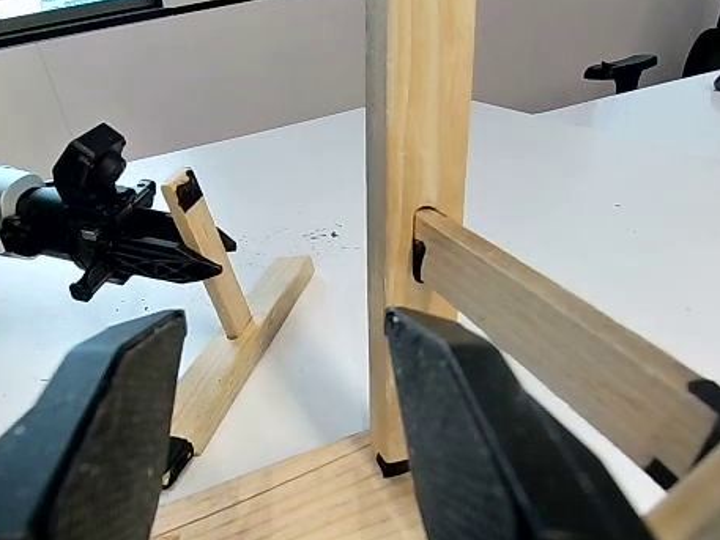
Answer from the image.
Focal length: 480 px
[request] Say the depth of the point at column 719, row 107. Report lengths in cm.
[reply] 67.6 centimeters
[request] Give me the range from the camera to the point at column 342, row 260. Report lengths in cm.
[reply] 44.1 centimeters
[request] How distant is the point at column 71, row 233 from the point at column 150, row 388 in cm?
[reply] 27.1 centimeters
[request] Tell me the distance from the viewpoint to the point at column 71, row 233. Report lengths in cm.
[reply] 29.8 centimeters
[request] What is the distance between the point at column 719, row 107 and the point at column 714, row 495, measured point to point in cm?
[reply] 74.8 centimeters
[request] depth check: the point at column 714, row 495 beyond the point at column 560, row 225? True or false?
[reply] False
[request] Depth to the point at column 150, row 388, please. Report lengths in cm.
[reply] 7.9 centimeters
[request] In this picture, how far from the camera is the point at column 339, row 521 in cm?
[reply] 19.8 centimeters
